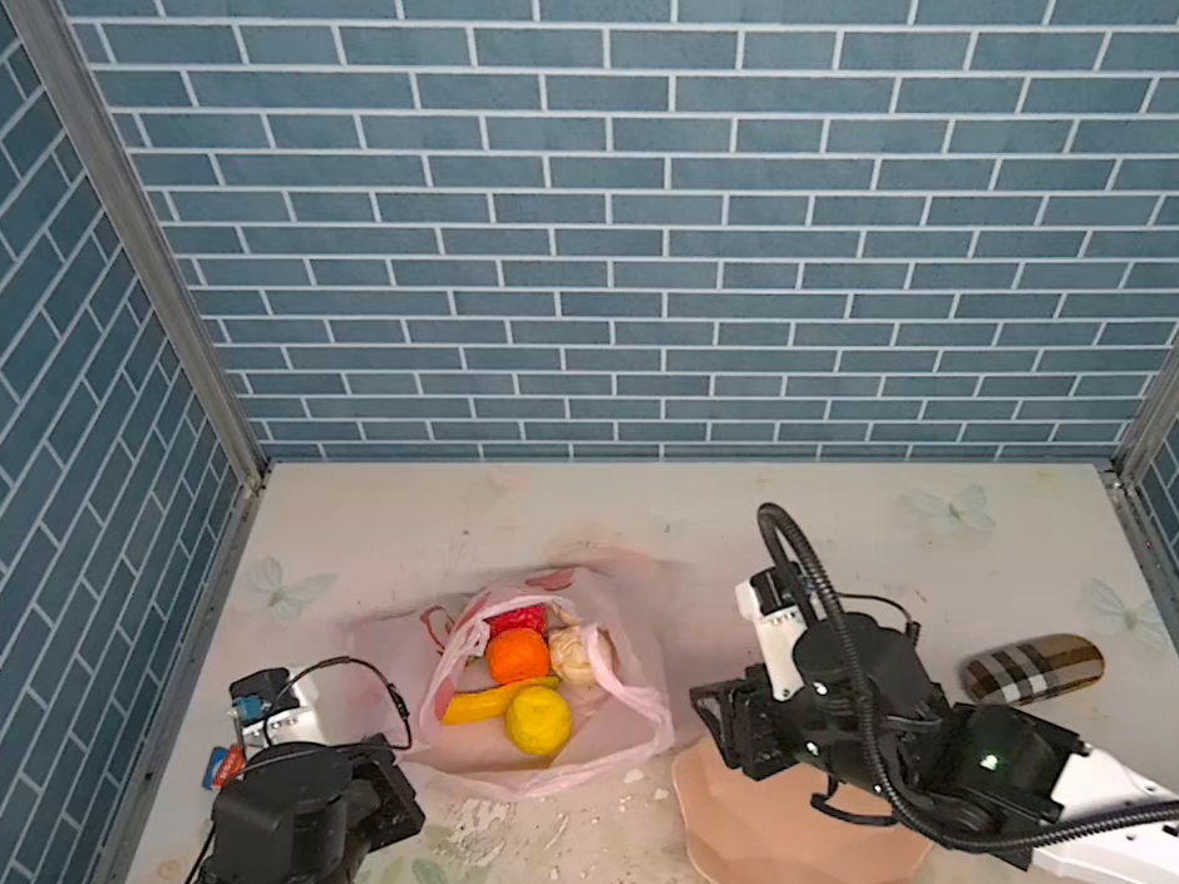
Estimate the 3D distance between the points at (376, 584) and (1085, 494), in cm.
92.0
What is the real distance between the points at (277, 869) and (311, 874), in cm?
2.6
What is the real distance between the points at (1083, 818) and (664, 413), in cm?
81.5
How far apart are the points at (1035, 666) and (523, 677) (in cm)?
55.2
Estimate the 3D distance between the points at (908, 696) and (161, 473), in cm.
89.8
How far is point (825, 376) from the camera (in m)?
1.167
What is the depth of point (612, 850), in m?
0.902
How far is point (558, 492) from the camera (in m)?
1.212
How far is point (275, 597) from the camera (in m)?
1.096
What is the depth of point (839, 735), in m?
0.572
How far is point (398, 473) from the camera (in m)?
1.227
